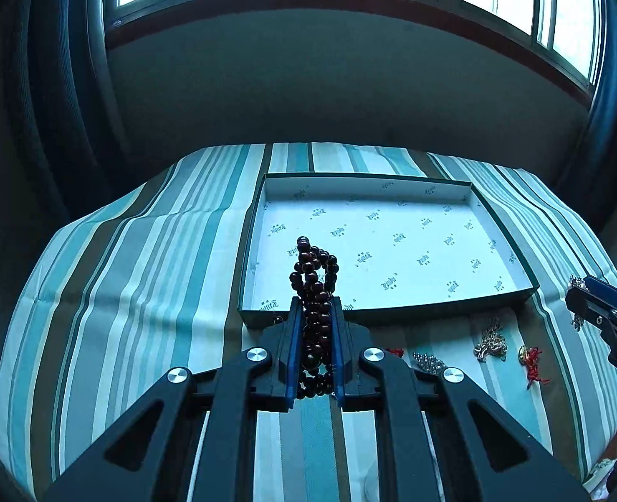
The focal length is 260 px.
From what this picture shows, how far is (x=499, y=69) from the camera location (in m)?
0.511

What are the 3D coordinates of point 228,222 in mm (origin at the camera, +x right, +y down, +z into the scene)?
(-106, -38, 327)

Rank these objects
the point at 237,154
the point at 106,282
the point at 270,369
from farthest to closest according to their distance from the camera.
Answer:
the point at 237,154
the point at 106,282
the point at 270,369

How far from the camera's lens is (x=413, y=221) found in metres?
0.332

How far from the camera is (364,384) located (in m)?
0.067

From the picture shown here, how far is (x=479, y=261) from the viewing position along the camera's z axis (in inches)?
11.14

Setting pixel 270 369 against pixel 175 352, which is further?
pixel 175 352

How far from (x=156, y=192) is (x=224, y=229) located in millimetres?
235

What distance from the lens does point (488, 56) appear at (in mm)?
487

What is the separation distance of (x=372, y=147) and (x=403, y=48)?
359 mm

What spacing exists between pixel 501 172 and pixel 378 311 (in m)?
0.593

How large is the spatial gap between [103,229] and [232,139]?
52.2 centimetres

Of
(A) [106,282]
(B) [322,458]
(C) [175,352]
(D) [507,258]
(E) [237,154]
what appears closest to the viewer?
(B) [322,458]

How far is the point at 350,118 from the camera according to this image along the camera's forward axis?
0.692m

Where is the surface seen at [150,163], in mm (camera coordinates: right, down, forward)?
(-558, -303, 744)

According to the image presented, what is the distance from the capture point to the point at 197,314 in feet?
0.760

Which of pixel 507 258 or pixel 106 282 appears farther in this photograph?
pixel 507 258

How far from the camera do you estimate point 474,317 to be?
0.230 meters

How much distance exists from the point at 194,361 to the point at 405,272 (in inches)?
9.29

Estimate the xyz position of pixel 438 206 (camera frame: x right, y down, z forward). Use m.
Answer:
(0.201, -0.068, 0.357)

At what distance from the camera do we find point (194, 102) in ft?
2.024

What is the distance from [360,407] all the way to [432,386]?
0.023 metres

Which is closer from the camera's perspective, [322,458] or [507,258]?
[322,458]
